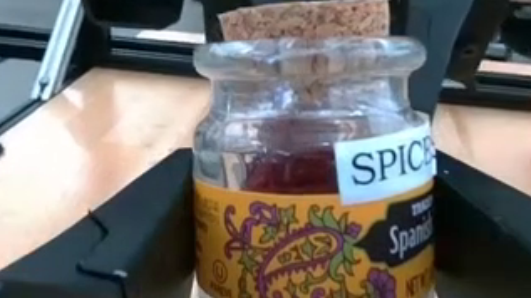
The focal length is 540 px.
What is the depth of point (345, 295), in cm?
8.1
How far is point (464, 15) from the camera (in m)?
0.145
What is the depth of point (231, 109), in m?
0.088
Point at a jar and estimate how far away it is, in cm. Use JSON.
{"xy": [314, 151], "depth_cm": 8.1}
